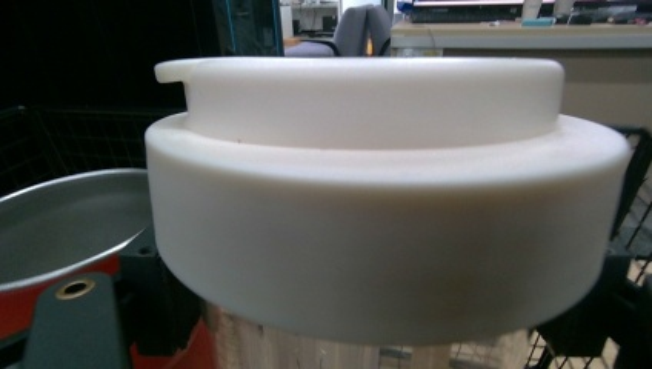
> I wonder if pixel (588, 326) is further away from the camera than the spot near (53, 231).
no
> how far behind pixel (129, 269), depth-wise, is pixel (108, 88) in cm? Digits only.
112.7
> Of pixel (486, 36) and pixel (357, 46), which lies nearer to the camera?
pixel (486, 36)
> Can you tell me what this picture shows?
A close-up of a thick white lid on a clear container between dark gripper parts, with a red object with a silvery rim to the left, black wire mesh around it, and an office chair and desk in the background.
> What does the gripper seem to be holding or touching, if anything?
A clear container with a white lid
